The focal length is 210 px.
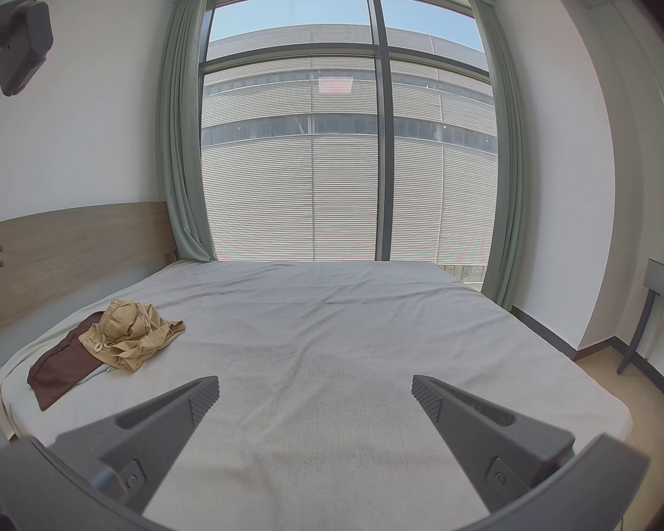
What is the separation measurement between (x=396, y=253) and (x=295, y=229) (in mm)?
769

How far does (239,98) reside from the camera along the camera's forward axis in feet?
4.09

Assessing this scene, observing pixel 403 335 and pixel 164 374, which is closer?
pixel 164 374

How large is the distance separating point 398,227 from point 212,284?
1.25m

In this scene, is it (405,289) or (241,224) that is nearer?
(405,289)

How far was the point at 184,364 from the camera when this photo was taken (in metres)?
0.42

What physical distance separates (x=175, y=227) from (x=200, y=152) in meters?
0.57

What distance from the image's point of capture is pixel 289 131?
53.31 inches

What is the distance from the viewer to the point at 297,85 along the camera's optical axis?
1.26 meters

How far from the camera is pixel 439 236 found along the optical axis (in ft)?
4.91

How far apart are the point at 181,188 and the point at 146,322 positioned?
1.15 metres

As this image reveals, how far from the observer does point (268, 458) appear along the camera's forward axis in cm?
24.2

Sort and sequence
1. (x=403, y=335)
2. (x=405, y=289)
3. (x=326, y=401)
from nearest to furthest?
(x=326, y=401)
(x=403, y=335)
(x=405, y=289)

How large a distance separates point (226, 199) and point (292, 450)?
1.59m

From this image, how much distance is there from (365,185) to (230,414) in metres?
1.54

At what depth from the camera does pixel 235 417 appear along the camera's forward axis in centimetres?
31.1

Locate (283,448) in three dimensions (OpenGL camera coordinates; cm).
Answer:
(-7.5, -30.0, -26.3)

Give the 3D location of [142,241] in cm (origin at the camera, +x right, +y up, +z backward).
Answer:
(-123.5, 17.4, -104.5)

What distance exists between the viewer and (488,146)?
132.7 cm

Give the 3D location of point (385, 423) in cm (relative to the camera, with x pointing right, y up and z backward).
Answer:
(10.2, -28.3, -31.4)

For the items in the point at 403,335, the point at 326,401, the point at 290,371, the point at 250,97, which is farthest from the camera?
the point at 250,97

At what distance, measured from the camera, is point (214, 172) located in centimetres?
136.0

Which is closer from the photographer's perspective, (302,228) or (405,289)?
(405,289)
